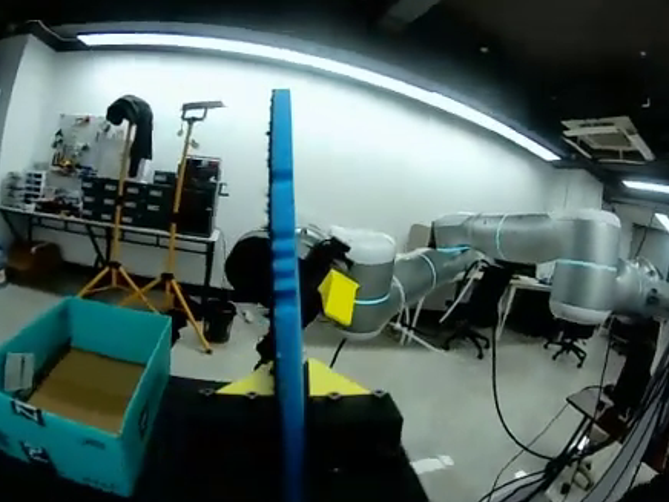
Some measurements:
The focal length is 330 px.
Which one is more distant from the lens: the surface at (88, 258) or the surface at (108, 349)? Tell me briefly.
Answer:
Probably the surface at (88, 258).
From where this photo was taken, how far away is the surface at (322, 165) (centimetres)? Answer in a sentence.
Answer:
It's 315 cm away.
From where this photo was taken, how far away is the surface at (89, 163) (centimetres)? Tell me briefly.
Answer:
Estimated at 250 cm.
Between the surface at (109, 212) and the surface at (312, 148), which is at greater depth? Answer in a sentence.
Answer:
The surface at (312, 148), it's more distant.
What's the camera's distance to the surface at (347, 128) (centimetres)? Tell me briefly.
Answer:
316 cm from the camera.
